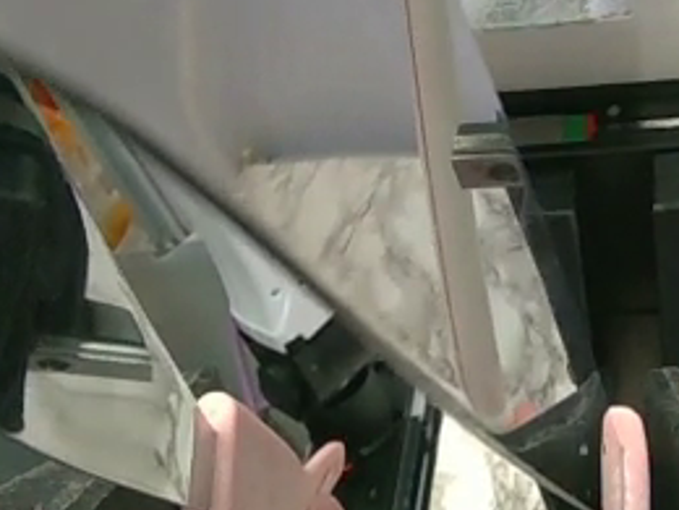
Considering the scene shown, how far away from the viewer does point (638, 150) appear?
0.553 feet

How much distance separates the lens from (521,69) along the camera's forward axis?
0.180 m

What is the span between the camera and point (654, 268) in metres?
0.187

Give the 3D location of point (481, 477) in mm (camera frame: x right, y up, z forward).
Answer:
(97, -150, 687)

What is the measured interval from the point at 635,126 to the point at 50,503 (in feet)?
0.385

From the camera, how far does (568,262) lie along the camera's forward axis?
0.180 meters

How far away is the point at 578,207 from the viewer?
0.585 feet

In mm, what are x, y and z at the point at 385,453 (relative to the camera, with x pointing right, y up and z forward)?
(34, -140, 728)

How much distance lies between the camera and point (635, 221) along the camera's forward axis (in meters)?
0.180

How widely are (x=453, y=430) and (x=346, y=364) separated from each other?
111 millimetres

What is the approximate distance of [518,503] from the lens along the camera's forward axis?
2.168 ft

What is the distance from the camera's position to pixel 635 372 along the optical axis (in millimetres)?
206

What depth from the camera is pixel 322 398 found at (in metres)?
0.674

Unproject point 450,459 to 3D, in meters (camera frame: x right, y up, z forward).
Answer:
(0.078, -0.141, 0.709)
